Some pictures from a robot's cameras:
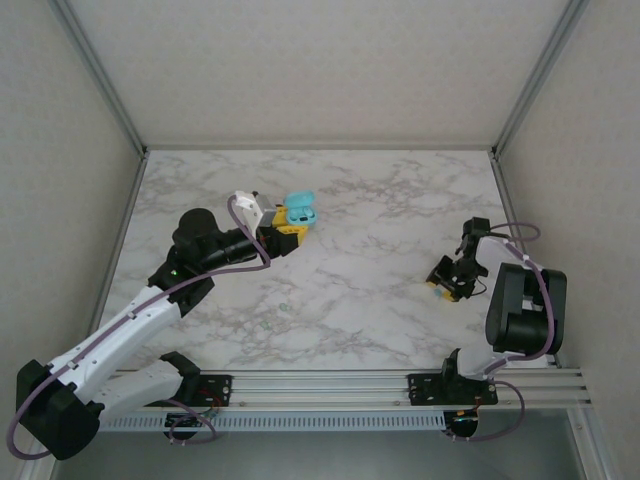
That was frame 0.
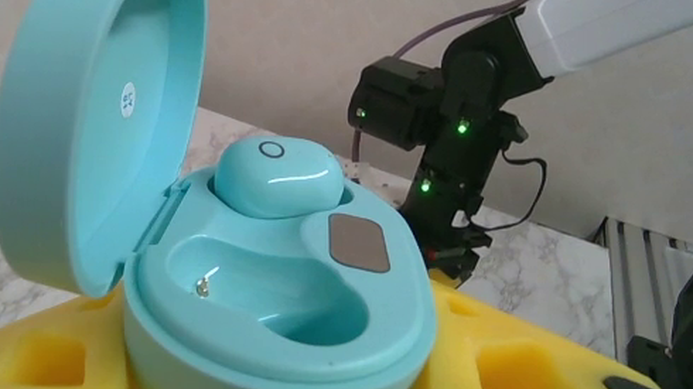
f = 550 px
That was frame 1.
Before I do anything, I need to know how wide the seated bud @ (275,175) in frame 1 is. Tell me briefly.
roughly 1 inch
